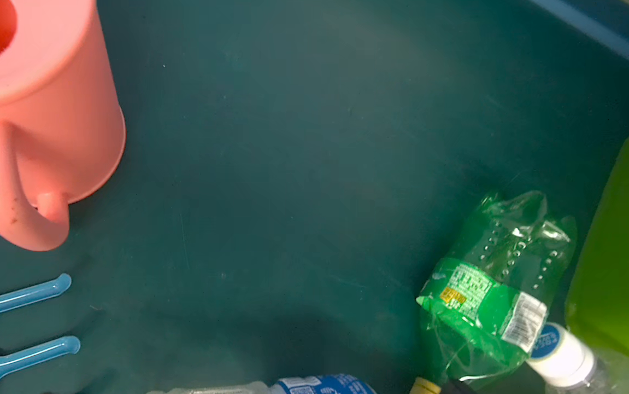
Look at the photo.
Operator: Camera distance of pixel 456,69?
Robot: 35.9 cm
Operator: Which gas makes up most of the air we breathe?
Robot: Nitrogen
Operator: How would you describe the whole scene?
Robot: A dark teal surface is mostly empty in the middle, with objects gathered around its edges. A pink container with a handle sits at the upper left above two blue rod-like tips, while a crumpled green bottle lies at the lower right beside a white-capped item and a bright green object. Part of another clear item with a blue label shows along the bottom edge.
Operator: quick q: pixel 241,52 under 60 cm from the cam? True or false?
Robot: true
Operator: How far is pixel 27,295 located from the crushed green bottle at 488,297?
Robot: 28.2 cm
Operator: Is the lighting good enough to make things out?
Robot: Yes, the light is a little dim, but the main objects are easy to make out.
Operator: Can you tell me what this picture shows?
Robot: It shows a crumpled green plastic bottle, a pink pitcher-like container with a handle and parts of several other items on a dark teal surface.
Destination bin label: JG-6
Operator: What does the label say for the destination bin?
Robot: The destination bin label is JG-6.
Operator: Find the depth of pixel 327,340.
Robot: 24.9 cm
